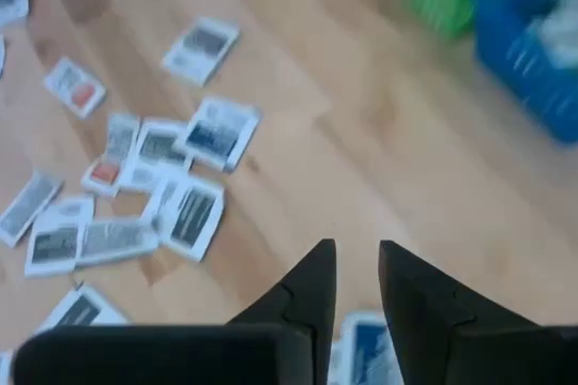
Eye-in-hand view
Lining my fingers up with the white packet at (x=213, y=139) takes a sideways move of 93 millimeters to the left.
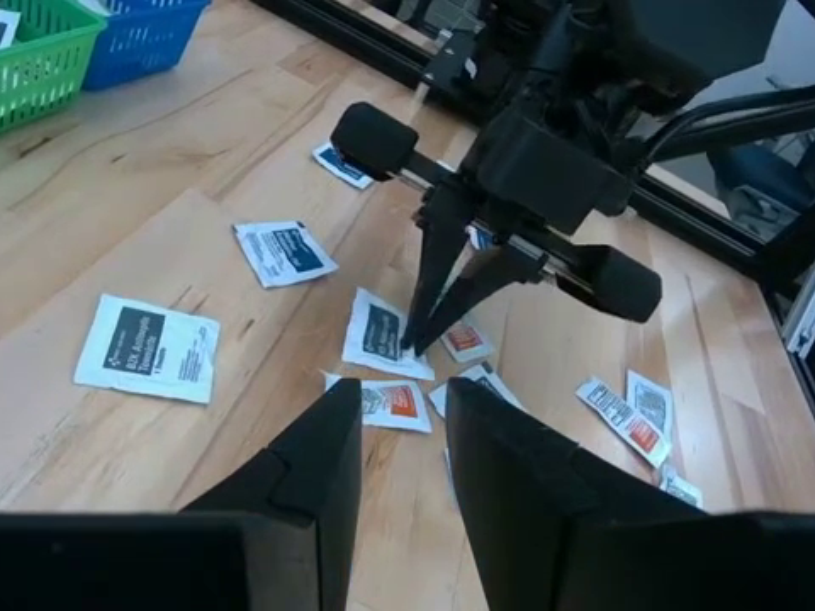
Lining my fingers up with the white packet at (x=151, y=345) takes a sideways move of 106 millimeters to the left.
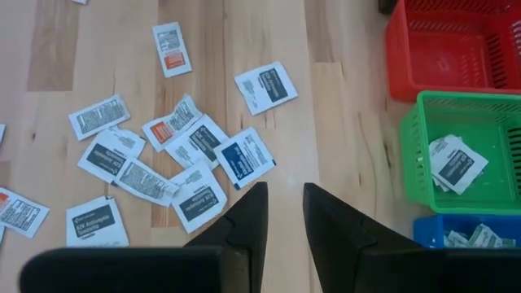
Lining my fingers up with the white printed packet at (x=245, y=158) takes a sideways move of 28 millimeters to the left.
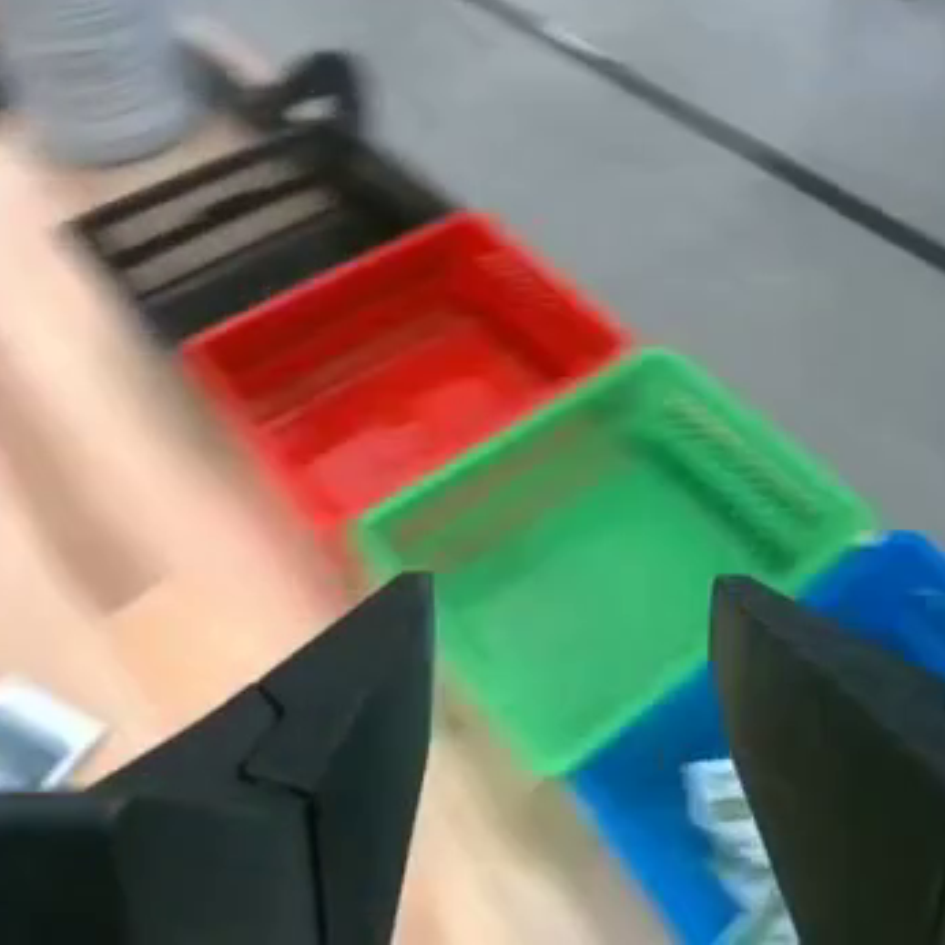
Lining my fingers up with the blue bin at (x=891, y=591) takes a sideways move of 131 millimeters to the right.
